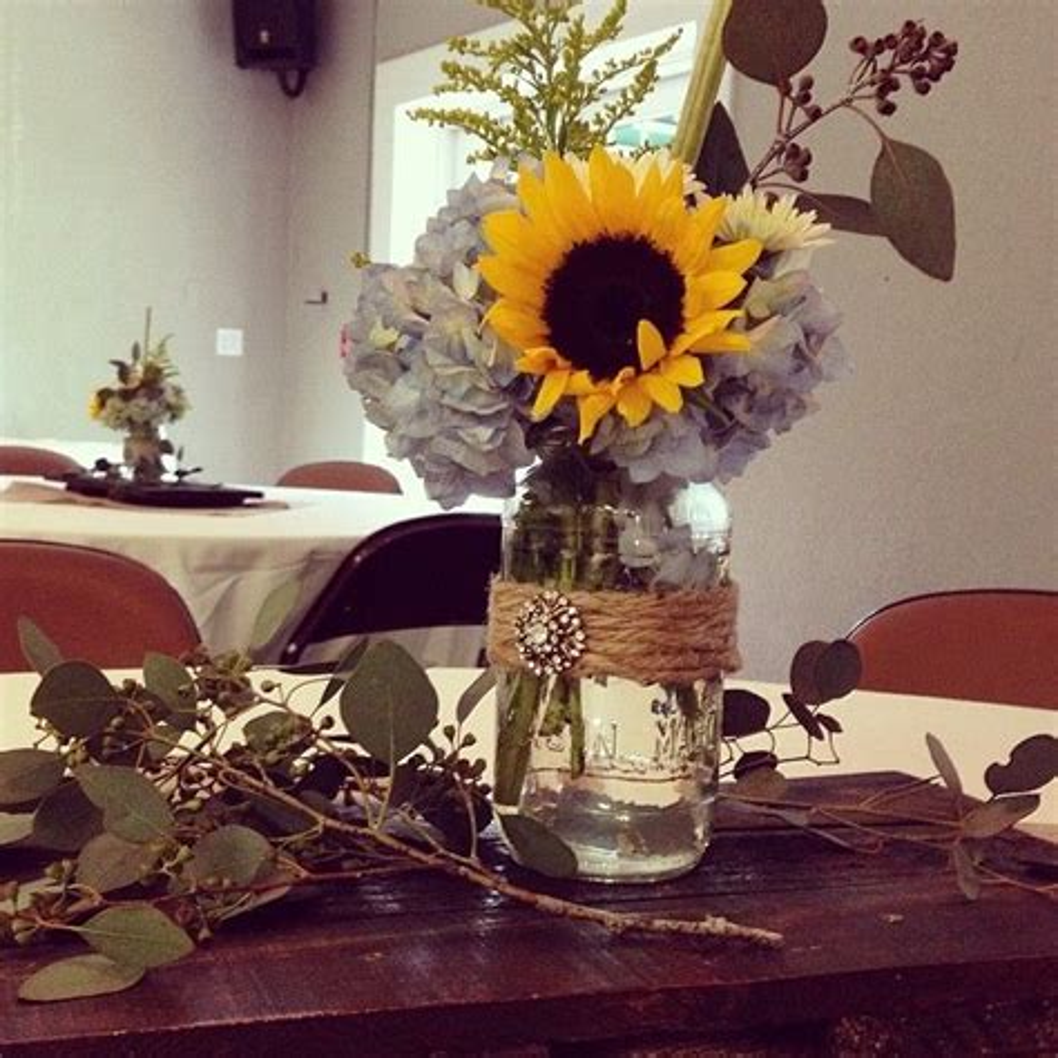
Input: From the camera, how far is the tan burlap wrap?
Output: That's 41.8 inches.
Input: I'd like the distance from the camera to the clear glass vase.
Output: About 42.4 inches.
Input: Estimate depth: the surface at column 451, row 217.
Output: Roughly 42.1 inches.
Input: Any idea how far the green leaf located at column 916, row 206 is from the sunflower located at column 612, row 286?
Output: roughly 6.1 inches
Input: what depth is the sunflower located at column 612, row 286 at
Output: 41.0 inches.
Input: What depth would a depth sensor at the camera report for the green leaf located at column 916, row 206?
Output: Looks like 43.0 inches.
